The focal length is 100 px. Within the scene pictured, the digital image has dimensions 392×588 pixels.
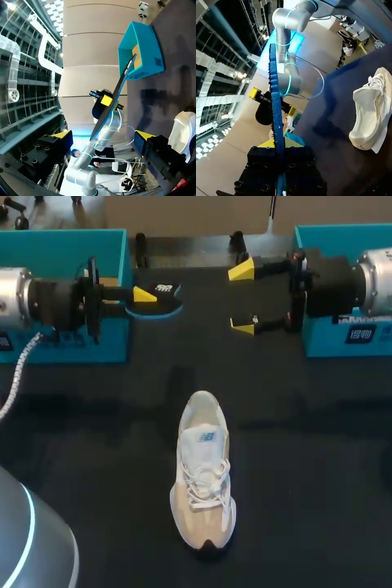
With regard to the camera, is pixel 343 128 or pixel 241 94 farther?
pixel 241 94

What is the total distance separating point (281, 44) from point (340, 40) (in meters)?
2.886

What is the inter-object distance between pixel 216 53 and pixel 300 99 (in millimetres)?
5414

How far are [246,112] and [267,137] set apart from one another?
951mm

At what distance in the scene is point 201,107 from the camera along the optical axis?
12.056 feet

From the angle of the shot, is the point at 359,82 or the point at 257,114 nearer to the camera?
the point at 257,114

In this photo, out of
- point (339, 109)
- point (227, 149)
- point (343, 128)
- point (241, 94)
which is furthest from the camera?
point (241, 94)

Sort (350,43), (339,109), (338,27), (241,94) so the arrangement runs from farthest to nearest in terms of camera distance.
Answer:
(241,94) → (338,27) → (350,43) → (339,109)

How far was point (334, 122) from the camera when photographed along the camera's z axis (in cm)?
48.5

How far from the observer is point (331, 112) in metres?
0.566

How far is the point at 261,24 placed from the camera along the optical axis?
5.265 metres

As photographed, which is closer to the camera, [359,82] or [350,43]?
[359,82]

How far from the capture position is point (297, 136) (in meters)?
0.747

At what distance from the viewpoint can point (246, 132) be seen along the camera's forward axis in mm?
2418

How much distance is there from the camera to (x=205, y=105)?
397.7 cm

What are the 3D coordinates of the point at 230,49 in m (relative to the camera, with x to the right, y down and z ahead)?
(-3.977, -3.196, 4.795)

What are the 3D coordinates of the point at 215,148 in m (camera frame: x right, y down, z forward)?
(-1.651, 1.116, 1.421)

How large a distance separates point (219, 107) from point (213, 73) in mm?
3122

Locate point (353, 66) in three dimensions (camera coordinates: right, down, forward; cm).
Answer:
(38.5, -19.8, 52.5)

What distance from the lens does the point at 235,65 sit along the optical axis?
19.987 ft

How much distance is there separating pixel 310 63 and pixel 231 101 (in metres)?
6.774

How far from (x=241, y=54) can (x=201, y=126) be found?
235.51 inches

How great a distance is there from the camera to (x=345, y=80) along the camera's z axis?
561 mm
